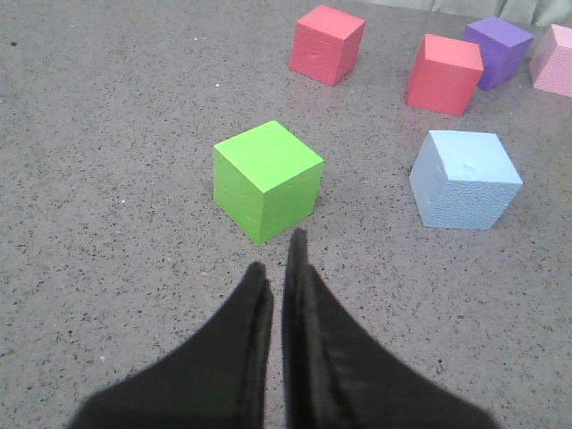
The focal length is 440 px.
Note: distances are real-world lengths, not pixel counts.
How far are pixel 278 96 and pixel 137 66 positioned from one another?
164mm

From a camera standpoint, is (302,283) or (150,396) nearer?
(150,396)

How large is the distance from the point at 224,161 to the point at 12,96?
0.261 m

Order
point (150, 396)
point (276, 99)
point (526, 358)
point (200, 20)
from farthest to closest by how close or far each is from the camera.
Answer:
point (200, 20) → point (276, 99) → point (526, 358) → point (150, 396)

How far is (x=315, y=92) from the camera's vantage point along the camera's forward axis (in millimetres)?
502

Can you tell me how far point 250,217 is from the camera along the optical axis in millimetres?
331

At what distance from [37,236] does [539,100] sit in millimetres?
561

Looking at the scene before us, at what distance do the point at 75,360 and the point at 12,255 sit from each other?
0.099m

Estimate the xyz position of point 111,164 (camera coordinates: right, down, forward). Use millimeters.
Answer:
(-154, -26, 388)

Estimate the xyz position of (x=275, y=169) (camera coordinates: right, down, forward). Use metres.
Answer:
(-0.008, -0.018, 0.317)

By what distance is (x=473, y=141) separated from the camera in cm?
37.0

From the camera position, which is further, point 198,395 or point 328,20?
point 328,20

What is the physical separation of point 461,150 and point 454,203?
4.4 cm

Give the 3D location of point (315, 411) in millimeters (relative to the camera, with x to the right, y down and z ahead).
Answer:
(4, 33, 68)

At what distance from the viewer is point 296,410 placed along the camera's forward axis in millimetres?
82

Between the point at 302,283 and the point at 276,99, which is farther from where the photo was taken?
the point at 276,99

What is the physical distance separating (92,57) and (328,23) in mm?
269

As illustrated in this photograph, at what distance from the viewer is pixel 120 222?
345 mm

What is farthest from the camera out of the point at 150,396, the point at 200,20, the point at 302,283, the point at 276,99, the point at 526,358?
the point at 200,20

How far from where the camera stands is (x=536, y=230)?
1.284 ft

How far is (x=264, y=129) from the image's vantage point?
348mm

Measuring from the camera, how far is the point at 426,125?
482 millimetres

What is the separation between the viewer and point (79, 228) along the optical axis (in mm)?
337
